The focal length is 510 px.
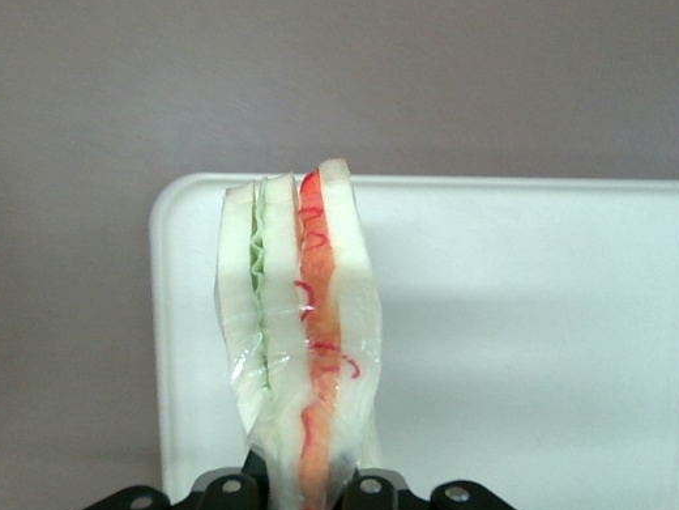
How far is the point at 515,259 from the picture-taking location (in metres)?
0.336

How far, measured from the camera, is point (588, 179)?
0.336 m

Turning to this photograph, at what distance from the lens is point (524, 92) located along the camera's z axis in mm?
329

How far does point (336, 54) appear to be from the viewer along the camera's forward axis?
32.0cm

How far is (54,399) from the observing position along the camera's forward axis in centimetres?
32.6

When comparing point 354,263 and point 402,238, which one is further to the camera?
point 402,238

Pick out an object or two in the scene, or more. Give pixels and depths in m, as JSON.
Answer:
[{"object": "sandwich", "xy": [302, 357], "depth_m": 0.134}, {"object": "cream tray", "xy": [551, 357], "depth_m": 0.344}]

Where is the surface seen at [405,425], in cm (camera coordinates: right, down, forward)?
(4.5, 11.7, 34.0)

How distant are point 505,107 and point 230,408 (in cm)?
26.6

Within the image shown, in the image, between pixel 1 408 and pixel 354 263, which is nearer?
pixel 354 263

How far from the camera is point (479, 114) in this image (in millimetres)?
329

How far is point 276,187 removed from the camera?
0.531 ft

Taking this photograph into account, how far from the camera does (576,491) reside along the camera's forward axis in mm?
353

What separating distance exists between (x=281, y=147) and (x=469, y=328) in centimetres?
17.1

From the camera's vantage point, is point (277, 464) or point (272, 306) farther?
point (272, 306)

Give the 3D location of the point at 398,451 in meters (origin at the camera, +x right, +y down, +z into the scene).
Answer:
(0.041, 0.136, 0.342)

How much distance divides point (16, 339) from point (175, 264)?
0.374ft

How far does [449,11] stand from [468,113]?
6.3cm
